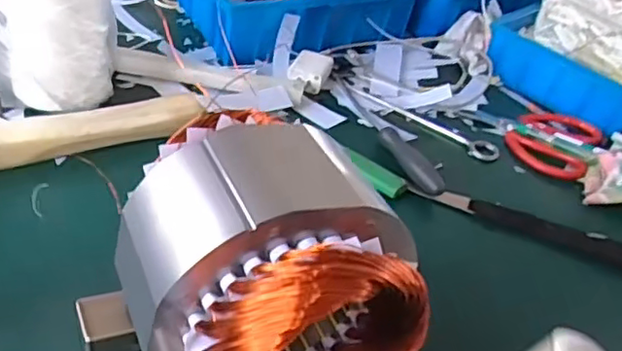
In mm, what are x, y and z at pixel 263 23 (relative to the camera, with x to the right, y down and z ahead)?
(-58, -175, 728)

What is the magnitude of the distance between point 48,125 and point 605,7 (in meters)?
0.592

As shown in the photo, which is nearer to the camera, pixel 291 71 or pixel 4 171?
pixel 4 171

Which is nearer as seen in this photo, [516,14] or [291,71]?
[291,71]

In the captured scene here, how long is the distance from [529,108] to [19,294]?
22.85 inches

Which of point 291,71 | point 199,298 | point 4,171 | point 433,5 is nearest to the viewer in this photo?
point 199,298

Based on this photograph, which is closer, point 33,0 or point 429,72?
point 33,0

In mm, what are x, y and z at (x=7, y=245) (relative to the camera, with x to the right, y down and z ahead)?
(-243, 55, 458)

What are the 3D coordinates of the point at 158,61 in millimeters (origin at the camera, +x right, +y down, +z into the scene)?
(-176, -131, 699)

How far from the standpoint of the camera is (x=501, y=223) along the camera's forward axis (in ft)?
1.953

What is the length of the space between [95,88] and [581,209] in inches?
19.43

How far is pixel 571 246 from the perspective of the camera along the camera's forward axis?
576 mm

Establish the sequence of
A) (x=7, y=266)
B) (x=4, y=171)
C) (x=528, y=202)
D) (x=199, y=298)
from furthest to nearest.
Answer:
(x=528, y=202) → (x=4, y=171) → (x=7, y=266) → (x=199, y=298)

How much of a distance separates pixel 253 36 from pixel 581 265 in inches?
16.27

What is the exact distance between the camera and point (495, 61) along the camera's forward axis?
2.630ft

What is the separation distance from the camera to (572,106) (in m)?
0.747

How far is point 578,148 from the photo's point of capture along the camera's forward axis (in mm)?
686

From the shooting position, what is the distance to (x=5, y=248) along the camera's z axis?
455mm

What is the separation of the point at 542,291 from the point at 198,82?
41.0cm

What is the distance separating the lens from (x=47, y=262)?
0.452m

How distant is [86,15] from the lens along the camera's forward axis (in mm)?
568

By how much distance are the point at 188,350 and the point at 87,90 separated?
1.347ft

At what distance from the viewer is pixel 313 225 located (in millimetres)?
298
